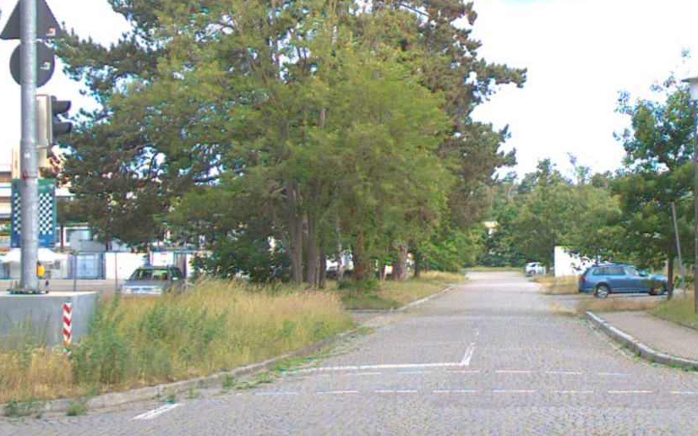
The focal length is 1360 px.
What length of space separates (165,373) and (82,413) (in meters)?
2.43

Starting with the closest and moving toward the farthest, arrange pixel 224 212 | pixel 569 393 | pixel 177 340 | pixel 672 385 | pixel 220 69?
pixel 569 393 → pixel 672 385 → pixel 177 340 → pixel 220 69 → pixel 224 212

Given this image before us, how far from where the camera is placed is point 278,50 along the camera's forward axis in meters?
49.1

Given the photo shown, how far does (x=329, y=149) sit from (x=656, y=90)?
10.7 metres

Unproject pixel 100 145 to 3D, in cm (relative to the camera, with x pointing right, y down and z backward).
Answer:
(-943, -260, -5347)

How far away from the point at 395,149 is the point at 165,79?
1330 cm

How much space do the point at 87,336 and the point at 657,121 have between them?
2812 cm

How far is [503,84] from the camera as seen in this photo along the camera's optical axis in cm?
5880

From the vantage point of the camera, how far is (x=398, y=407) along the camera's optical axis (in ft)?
46.5

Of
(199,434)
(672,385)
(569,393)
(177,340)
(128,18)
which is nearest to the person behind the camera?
(199,434)

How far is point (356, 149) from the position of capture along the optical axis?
149 ft

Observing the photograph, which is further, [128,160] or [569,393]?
[128,160]

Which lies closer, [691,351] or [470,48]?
[691,351]

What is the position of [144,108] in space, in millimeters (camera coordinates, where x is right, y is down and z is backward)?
(-7160, -3676, -49425)

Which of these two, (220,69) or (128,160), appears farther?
(128,160)

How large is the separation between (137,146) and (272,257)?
33.0 feet

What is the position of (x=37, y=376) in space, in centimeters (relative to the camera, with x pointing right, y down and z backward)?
(-344, 168, -1558)

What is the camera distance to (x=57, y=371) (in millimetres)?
15848

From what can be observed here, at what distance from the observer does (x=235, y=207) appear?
2077 inches

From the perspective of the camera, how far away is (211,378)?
17.7m

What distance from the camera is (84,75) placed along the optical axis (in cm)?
5688

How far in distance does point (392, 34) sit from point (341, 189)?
806cm

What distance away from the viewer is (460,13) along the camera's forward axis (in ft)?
192
